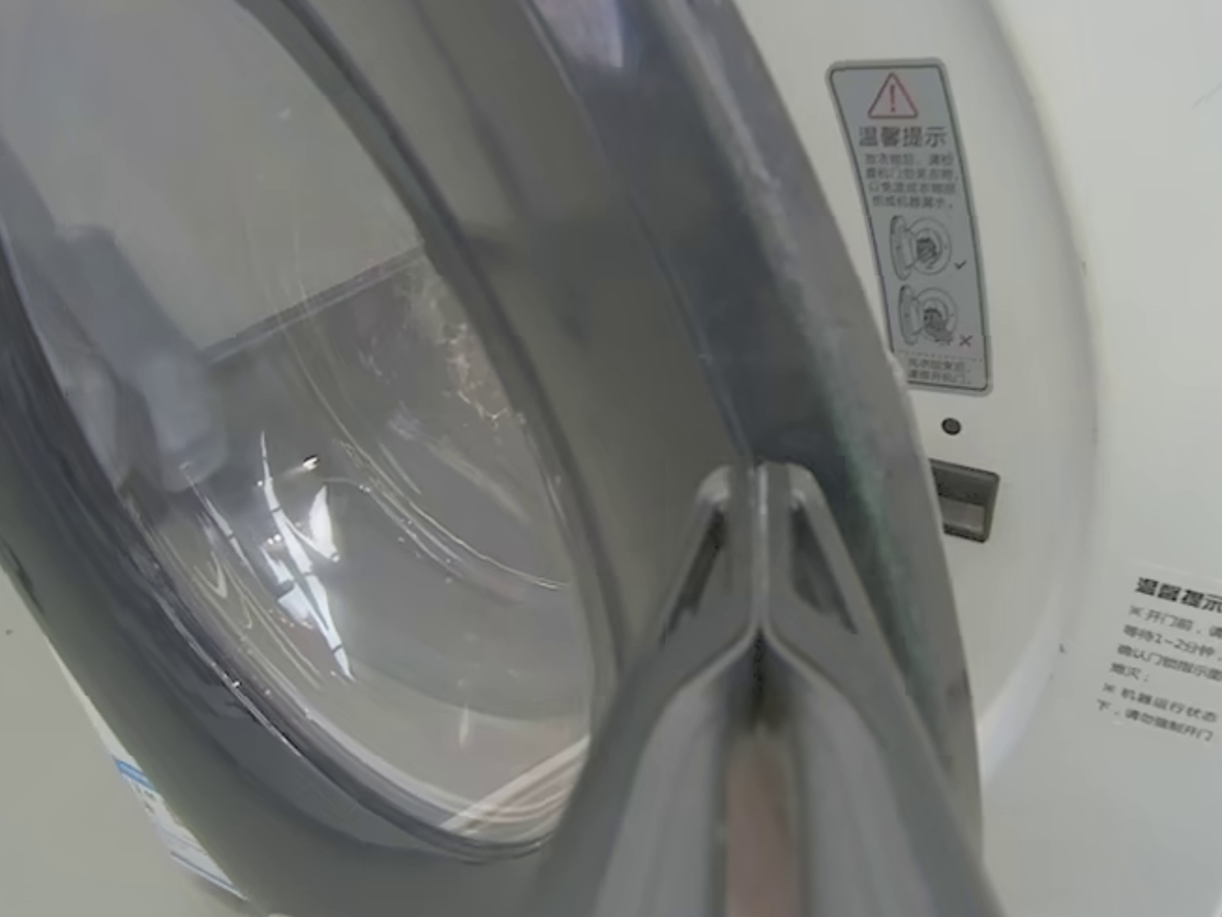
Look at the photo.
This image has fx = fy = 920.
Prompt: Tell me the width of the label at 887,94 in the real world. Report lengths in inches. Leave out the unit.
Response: 1.0

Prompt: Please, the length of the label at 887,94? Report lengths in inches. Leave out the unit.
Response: 3.1

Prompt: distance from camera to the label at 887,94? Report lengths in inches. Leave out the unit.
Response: 8.4

